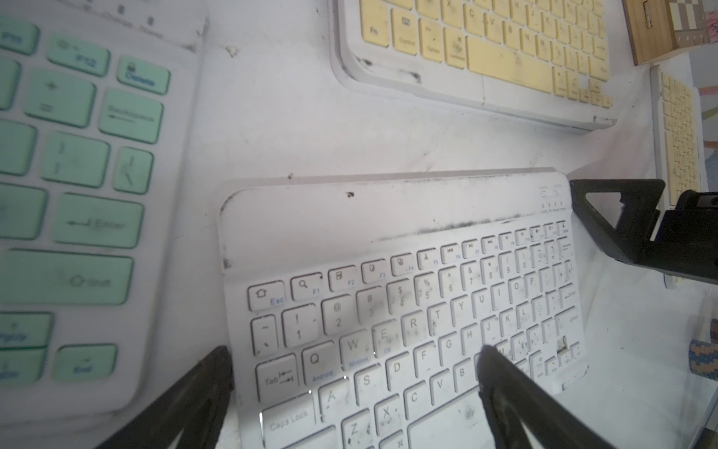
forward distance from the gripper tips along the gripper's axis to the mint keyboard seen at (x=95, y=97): 2.7 centimeters
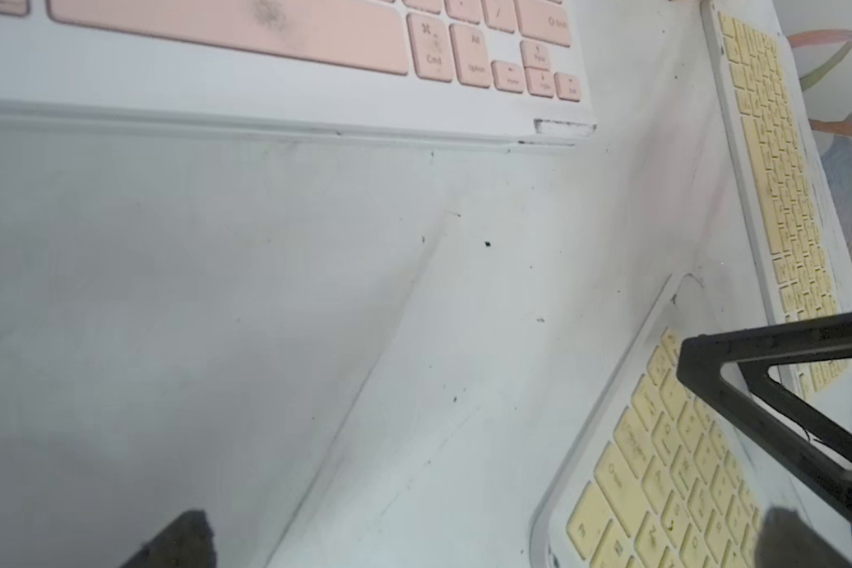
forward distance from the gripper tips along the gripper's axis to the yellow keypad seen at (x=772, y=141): 29.8 centimeters
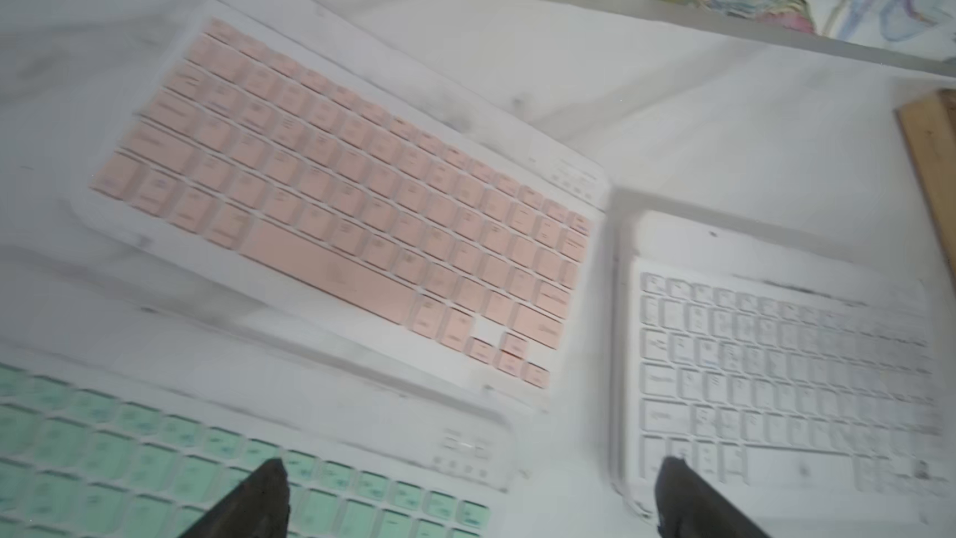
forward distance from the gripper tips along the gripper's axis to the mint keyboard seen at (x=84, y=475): 3.5 centimeters
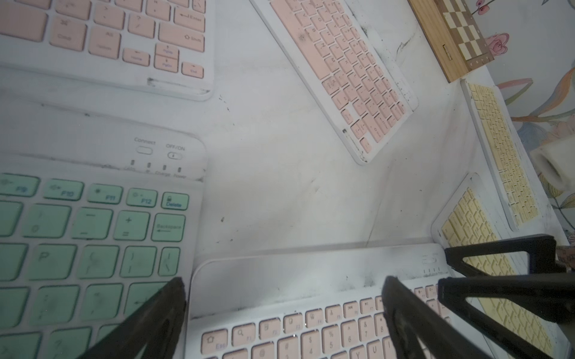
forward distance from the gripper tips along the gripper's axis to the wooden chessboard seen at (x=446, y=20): 30.6 centimeters
